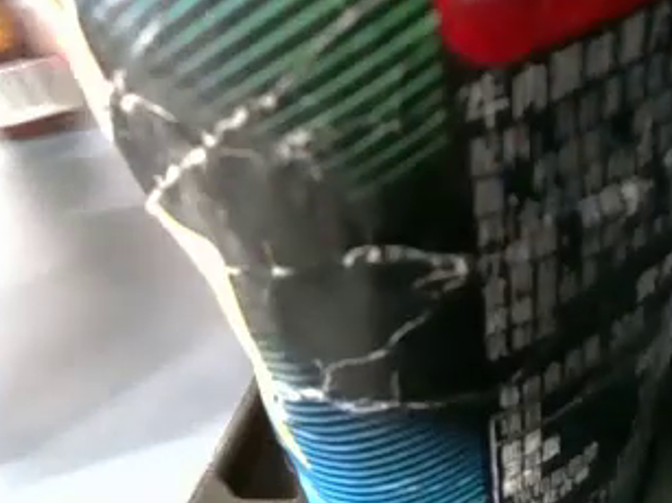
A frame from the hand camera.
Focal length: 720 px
Q: What's the spatial distance between the spot at (198, 316) and the spot at (132, 353)?
1. 12.8cm
2. 3.0cm
3. 4.8cm
4. 7.9cm
A: 2.
Q: quick q: the spot at (84, 180) farther from cam than the spot at (38, 466)?
1. No
2. Yes
A: 2.
Q: What's the z-distance of the spot at (93, 311) from the camera?
1. 59.5cm
2. 32.3cm
A: 2.
Q: What is the distance between the camera and the spot at (132, 353)?
1. 58.9cm
2. 29.8cm
3. 15.1cm
4. 116.1cm
A: 2.
Q: please estimate depth for the spot at (198, 316)
1. 11.7cm
2. 30.8cm
3. 7.2cm
4. 19.0cm
A: 2.
Q: Depth reading at the spot at (187, 305)?
1. 63.6cm
2. 15.5cm
3. 31.4cm
A: 3.
Q: Depth reading at the spot at (200, 331)?
1. 13.9cm
2. 30.1cm
A: 2.
